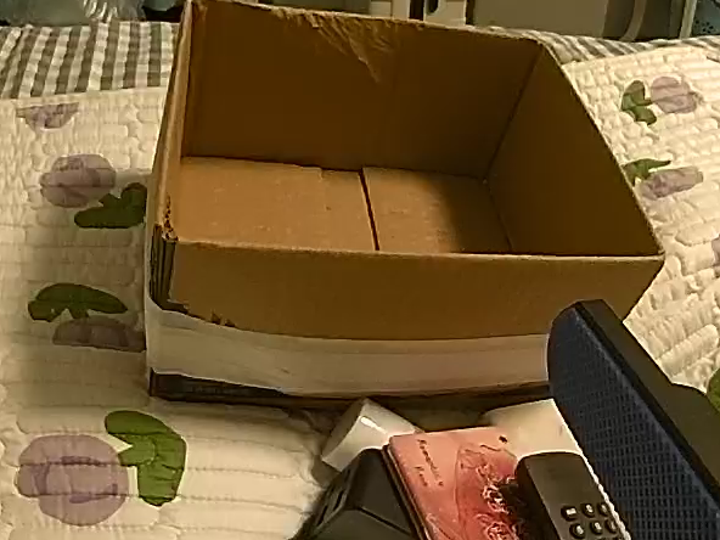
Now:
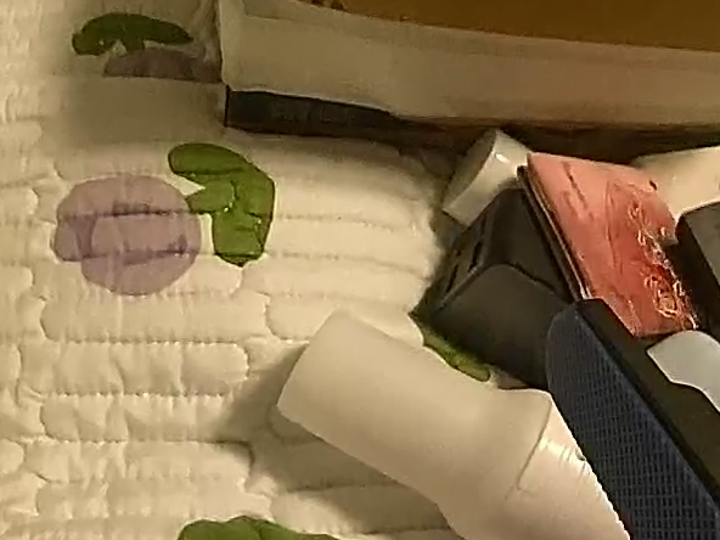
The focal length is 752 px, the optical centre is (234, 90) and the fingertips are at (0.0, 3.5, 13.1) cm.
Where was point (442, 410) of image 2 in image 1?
out of view
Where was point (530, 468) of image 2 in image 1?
out of view
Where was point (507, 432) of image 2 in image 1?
out of view
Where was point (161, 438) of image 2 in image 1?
out of view
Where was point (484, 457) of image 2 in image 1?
out of view
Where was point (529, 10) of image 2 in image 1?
[384, 324]
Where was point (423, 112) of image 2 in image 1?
[305, 391]
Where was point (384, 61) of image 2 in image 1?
[271, 360]
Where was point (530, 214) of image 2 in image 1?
[388, 480]
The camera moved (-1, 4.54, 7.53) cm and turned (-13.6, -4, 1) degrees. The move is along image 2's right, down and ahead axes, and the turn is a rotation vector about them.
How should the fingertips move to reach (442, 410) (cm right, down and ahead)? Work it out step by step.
Match in image 1: out of view, so can't triangulate
Depth ≈ 16.1 cm
Right of the camera ≈ 4.9 cm
Down from the camera ≈ 7.5 cm
From the fingertips = (right, down, depth) − fingertips = (4.9, 7.5, 16.1) − (0.0, 3.5, 13.1) = (4.9, 4.0, 3.0) cm
Would closing now pinch that exact spot? no
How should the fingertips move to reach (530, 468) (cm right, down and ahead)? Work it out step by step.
Match in image 1: out of view, so can't triangulate
Depth ≈ 14.3 cm
Right of the camera ≈ 6.6 cm
Down from the camera ≈ 8.4 cm
From the fingertips = (right, down, depth) − fingertips = (6.6, 8.4, 14.3) − (0.0, 3.5, 13.1) = (6.6, 4.9, 1.2) cm
Would closing now pinch that exact spot? no
